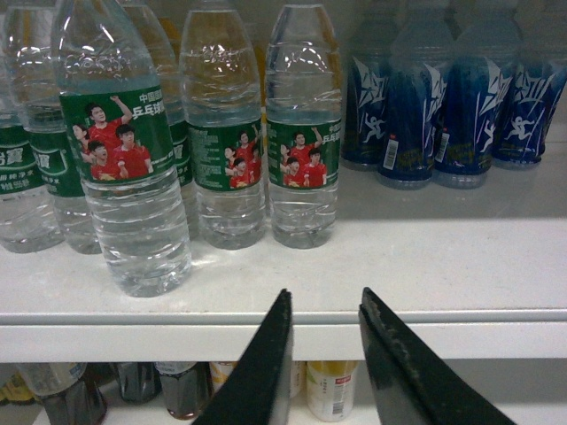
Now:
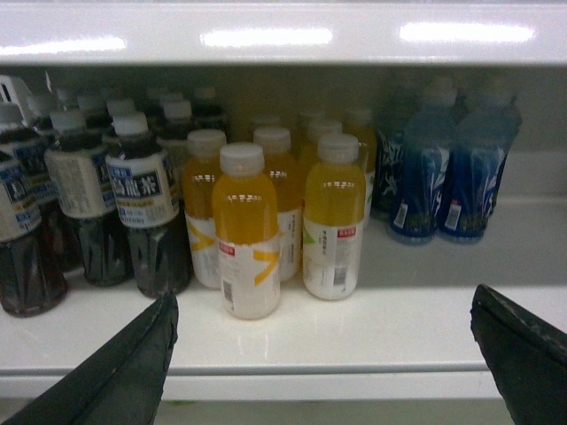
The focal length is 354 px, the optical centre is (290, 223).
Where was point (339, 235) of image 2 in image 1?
[337, 382]
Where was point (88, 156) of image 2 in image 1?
hidden
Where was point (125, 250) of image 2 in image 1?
[155, 376]
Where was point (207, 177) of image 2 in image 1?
hidden
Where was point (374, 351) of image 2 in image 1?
out of view
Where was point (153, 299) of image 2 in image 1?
[180, 420]
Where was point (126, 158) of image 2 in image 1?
hidden
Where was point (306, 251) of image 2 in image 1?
[309, 387]
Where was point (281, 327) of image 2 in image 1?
out of view
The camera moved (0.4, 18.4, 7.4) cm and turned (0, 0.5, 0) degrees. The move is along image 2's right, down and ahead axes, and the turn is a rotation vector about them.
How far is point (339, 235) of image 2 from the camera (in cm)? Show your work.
In image 1: (337, 382)
Lens distortion: small
With the camera's turn undone = (337, 382) rotated by (0, -0.5, 0) degrees = (334, 382)
Disparity in y = 382 - 235 = 147 px
Pixels from centre = 382 - 223 = 159 px
Depth = (focal length * move down - pixels from centre * move ahead) / disparity = (354 * 18.4 - 159 * 7.4) / 147 = (6513.6 - 1176.6) / 147 = 5337 / 147 = 36.3 cm
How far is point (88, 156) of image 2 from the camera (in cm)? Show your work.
In image 1: hidden, so can't triangulate
Estimated depth: about 35.8 cm
